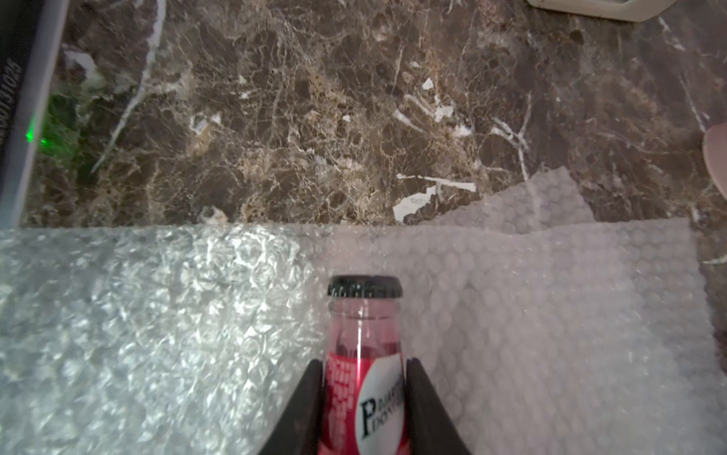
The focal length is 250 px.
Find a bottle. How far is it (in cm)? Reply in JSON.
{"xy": [362, 425], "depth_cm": 7.3}
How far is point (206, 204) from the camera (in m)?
0.132
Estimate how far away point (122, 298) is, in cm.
11.4
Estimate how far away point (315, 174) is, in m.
0.148
